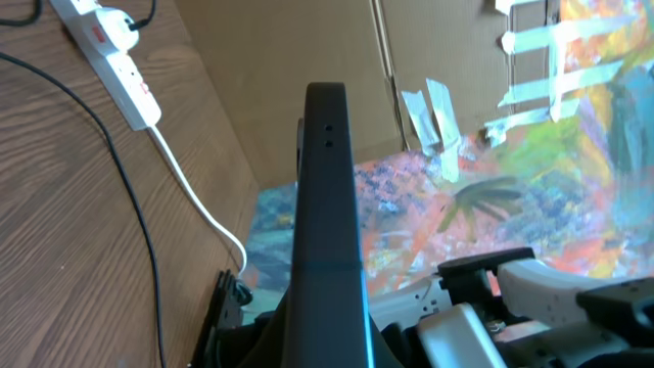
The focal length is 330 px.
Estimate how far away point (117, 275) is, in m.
0.371
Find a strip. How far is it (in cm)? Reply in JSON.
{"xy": [594, 76], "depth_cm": 88.6}
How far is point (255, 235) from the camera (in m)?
1.088
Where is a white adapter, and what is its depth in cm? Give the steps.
Location: (96, 24)
Edges: (94, 68), (138, 39)
Size in the image = √((138 - 94)² + (68 - 39)²) = 53 px
True size ≈ 6.7 cm
Depth = focal length · true size / size in the image = 330 · 6.7 / 53 = 41.7 cm
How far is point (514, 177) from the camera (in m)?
1.031
